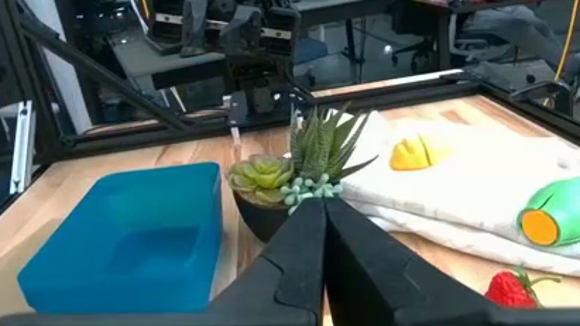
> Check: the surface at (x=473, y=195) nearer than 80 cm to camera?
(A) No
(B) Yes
B
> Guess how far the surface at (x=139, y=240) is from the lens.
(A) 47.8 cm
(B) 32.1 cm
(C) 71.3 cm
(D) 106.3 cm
A
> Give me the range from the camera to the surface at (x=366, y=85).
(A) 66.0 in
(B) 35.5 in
B
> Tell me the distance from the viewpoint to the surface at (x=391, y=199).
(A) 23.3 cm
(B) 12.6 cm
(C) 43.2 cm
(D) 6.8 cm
C
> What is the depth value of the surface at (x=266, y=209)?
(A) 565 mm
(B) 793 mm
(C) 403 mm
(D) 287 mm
C
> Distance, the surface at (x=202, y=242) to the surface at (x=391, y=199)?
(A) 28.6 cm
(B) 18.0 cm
B
